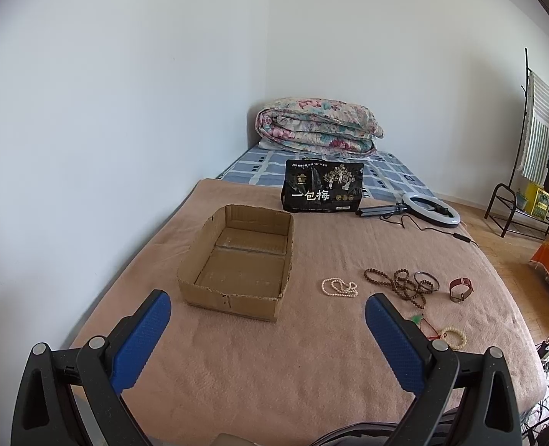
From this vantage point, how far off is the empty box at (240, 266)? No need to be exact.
45 cm
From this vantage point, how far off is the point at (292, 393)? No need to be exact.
25 cm
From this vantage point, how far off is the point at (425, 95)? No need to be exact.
139 cm
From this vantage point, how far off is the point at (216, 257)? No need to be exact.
47 cm
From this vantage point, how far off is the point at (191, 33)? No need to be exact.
51 cm
